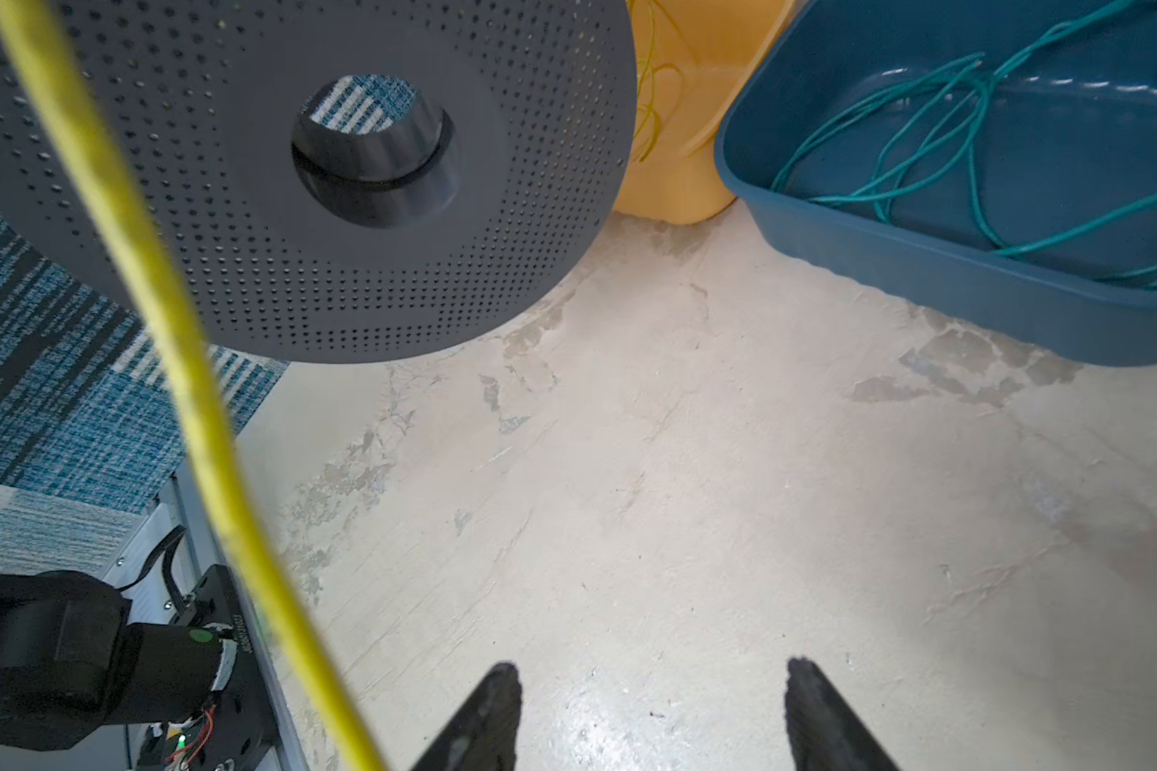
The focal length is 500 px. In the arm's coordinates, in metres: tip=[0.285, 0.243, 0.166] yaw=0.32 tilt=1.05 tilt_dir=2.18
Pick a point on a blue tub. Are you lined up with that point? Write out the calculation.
Blue tub: at (1126, 104)
Spot straight below the gripper: (803, 704)
Gap right in the picture ≈ 0.197 m
Gap up in the picture ≈ 0.239 m
Picture right, in the arm's axes = (cos(yaw), sin(yaw)) = (cos(0.32), sin(0.32)) = (0.949, 0.315)
Picture up, in the arm's axes = (-sin(yaw), cos(yaw)) = (-0.315, 0.949)
Move = gap right * picture right + gap up * picture up = 0.197 * (0.949, 0.315) + 0.239 * (-0.315, 0.949) = (0.112, 0.289) m
Goal = tip + move = (0.285, 0.243) + (0.112, 0.289) = (0.397, 0.532) m
Length of the move = sqrt(0.112^2 + 0.289^2) = 0.310 m
Lined up (within 0.02 m)? 0.310 >= 0.02, so no
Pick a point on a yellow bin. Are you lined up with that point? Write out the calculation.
Yellow bin: at (706, 28)
Spot straight below the gripper: (803, 704)
Gap right in the picture ≈ 0.004 m
Gap up in the picture ≈ 0.426 m
Picture right, in the arm's axes = (cos(yaw), sin(yaw)) = (cos(0.32), sin(0.32)) = (0.949, 0.315)
Picture up, in the arm's axes = (-sin(yaw), cos(yaw)) = (-0.315, 0.949)
Move = gap right * picture right + gap up * picture up = 0.004 * (0.949, 0.315) + 0.426 * (-0.315, 0.949) = (-0.130, 0.406) m
Goal = tip + move = (0.285, 0.243) + (-0.130, 0.406) = (0.155, 0.649) m
Length of the move = sqrt((-0.130)^2 + 0.406^2) = 0.426 m
Lined up (within 0.02 m)? 0.426 >= 0.02, so no
